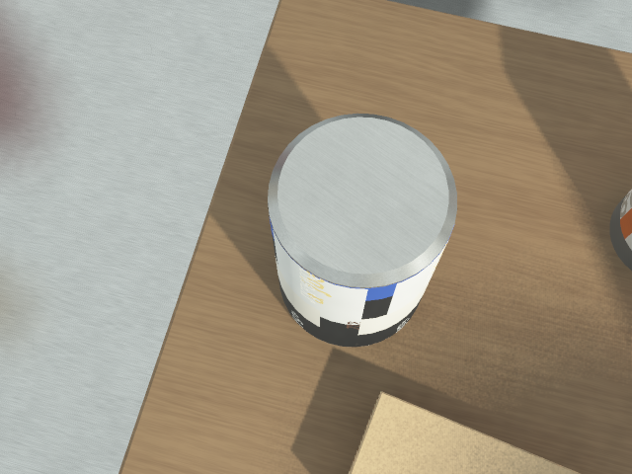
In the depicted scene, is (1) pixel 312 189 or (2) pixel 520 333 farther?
(2) pixel 520 333

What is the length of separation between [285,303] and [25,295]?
101.5cm

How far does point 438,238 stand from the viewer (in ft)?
0.94

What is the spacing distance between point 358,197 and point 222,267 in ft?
0.42

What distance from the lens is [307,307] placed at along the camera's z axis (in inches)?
13.27

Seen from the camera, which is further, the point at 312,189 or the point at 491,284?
the point at 491,284

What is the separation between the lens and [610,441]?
36.8 cm

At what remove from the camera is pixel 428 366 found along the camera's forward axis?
1.248 ft

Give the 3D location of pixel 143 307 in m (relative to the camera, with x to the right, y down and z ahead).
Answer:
(-0.287, 0.117, 1.270)

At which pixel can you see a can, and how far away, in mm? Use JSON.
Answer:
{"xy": [358, 225], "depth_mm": 289}

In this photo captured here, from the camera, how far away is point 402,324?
1.221 feet

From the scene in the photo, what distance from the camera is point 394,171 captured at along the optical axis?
0.30 metres

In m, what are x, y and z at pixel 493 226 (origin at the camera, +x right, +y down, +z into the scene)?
(0.094, -0.006, 0.407)

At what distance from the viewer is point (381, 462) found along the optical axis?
33.2cm

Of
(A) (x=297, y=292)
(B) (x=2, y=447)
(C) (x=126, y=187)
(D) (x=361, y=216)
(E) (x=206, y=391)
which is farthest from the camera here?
(C) (x=126, y=187)

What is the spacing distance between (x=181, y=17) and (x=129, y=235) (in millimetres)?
455

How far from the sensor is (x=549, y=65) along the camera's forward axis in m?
0.44

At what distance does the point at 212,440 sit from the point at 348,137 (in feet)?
0.54
